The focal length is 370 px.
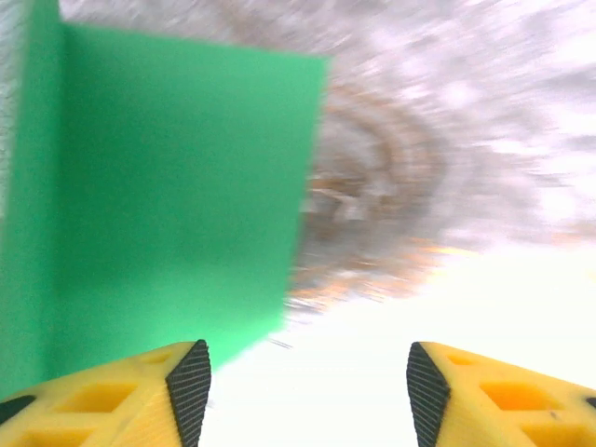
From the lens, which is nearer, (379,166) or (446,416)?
(446,416)

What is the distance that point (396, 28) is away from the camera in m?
0.114

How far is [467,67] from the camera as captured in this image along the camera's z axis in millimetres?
113

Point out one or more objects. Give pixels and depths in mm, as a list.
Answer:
- sheet (169,196): 132 mm

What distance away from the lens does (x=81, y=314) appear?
13.9 cm

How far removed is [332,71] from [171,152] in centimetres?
6.2

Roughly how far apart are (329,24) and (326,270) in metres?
0.081

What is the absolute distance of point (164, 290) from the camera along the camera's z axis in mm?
138

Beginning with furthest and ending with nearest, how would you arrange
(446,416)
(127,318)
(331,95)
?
(127,318), (331,95), (446,416)

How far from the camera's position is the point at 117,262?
0.137 meters

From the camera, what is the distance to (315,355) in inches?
5.38

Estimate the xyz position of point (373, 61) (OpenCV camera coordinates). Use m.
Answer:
(0.023, -0.052, 0.116)

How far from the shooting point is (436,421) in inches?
3.06

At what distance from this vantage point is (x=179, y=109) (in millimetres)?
127

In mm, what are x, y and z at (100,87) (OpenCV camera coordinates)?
(-72, -49, 128)

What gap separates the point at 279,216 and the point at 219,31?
0.213ft

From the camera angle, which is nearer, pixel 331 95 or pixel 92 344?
pixel 331 95

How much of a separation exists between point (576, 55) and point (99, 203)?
0.542 feet
